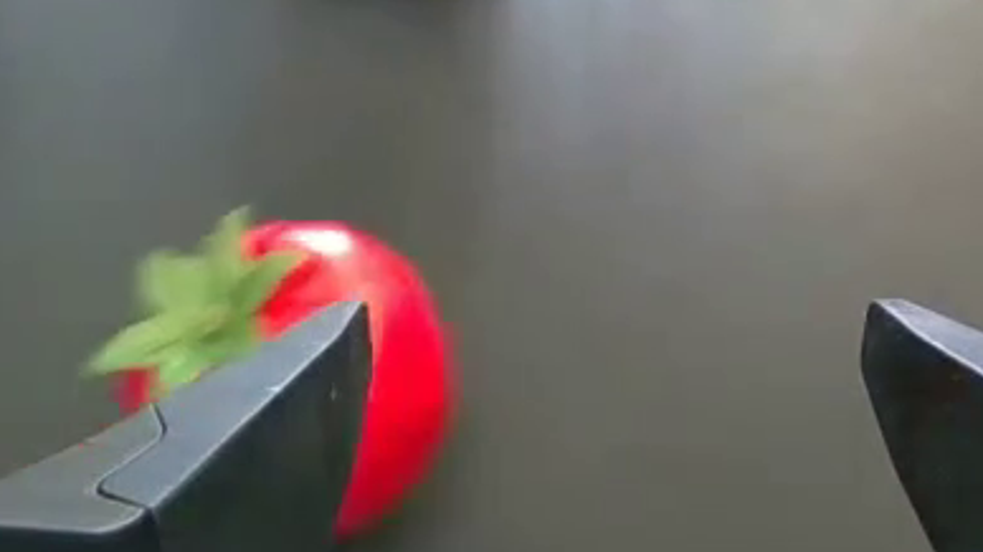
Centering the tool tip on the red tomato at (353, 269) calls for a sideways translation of 5.4 centimeters left.
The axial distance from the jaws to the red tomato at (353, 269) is 6.0 centimeters.
